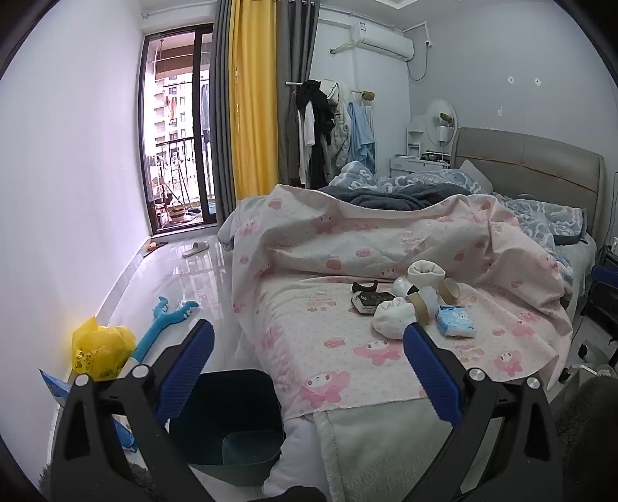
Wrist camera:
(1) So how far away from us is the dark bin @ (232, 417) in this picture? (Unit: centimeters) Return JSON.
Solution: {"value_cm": 51.2}
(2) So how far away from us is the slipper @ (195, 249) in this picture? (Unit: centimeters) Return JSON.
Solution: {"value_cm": 178.0}
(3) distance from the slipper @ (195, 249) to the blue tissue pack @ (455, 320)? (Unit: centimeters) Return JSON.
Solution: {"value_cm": 186.4}
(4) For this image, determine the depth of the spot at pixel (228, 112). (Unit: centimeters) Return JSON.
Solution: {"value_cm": 164.3}
